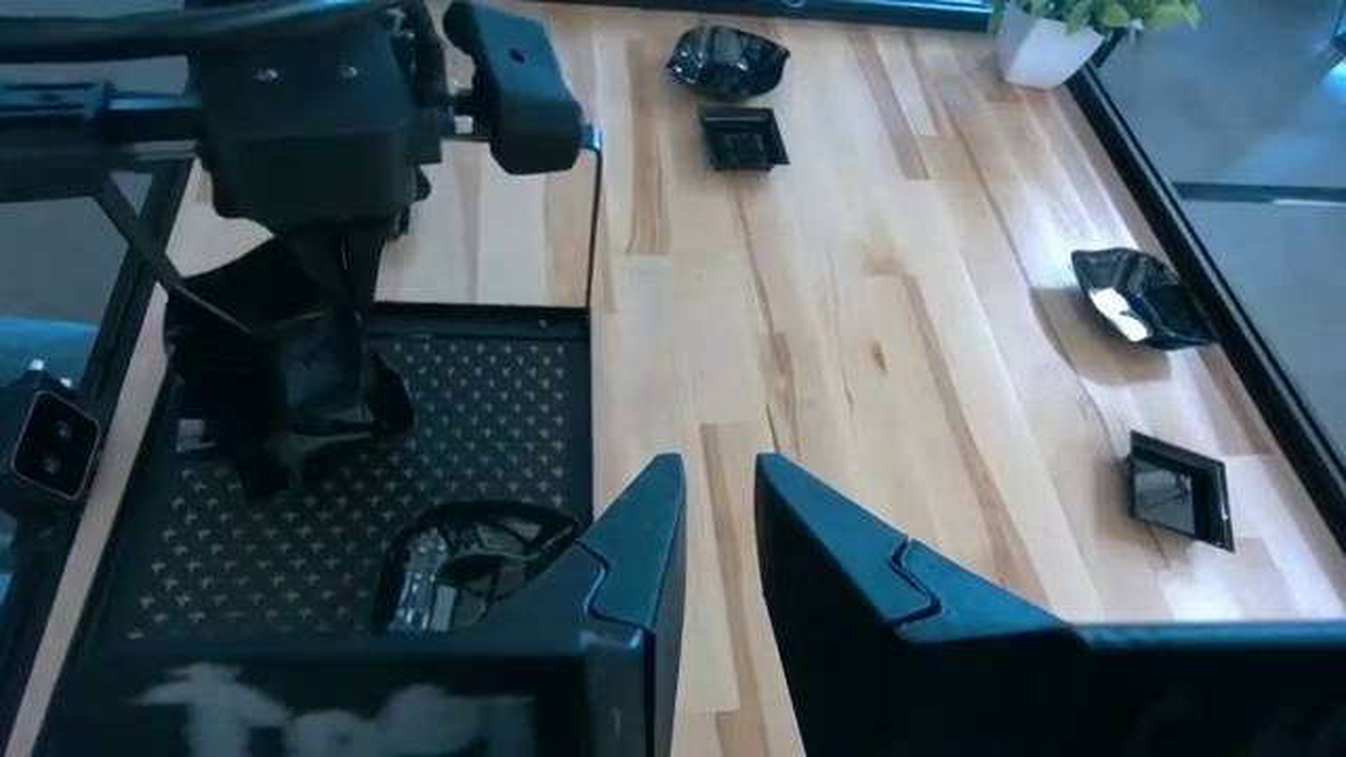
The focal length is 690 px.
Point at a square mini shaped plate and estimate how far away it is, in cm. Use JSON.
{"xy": [1174, 476], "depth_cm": 43.7}
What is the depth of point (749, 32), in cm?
57.2
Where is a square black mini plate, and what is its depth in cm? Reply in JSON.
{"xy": [745, 144], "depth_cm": 52.6}
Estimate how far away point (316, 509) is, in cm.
35.3
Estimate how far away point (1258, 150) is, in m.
2.101
